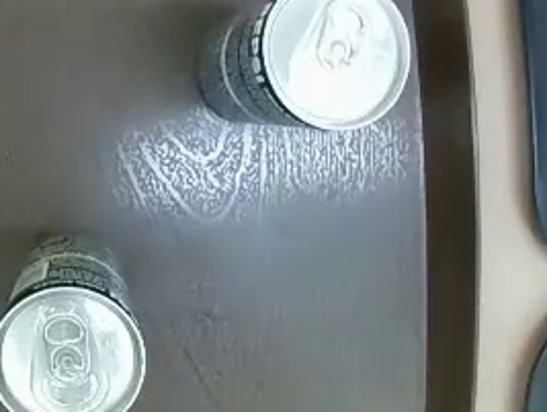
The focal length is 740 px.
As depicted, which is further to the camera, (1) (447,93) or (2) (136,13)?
(1) (447,93)

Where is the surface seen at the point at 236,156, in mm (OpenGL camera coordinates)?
(-17, 24, -358)

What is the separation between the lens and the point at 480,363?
16.39 inches

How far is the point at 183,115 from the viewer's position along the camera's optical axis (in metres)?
0.348

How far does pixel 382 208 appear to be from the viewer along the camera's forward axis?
1.257 ft

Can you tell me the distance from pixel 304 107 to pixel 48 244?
0.477 ft

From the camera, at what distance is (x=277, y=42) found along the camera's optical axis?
0.778 ft

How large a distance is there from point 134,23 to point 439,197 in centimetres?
17.7

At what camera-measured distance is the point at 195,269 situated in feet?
1.182

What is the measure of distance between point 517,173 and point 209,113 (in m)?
0.177

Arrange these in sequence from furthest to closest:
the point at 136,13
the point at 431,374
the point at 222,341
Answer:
the point at 431,374 → the point at 222,341 → the point at 136,13

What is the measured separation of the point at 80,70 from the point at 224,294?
0.129 m

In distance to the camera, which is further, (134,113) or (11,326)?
(134,113)

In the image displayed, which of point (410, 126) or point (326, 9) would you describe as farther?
point (410, 126)

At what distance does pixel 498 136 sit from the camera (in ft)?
1.309

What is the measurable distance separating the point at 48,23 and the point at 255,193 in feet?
0.418

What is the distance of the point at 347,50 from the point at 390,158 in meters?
0.144

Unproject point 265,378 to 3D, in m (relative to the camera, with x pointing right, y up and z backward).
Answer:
(-0.003, -0.088, -0.378)

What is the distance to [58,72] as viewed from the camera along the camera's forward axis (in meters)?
0.330

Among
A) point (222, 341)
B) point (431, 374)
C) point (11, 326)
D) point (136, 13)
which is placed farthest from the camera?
point (431, 374)

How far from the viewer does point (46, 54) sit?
327 millimetres

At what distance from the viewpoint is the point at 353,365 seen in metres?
0.391

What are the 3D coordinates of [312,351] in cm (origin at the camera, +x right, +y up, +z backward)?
(2.1, -7.5, -38.3)
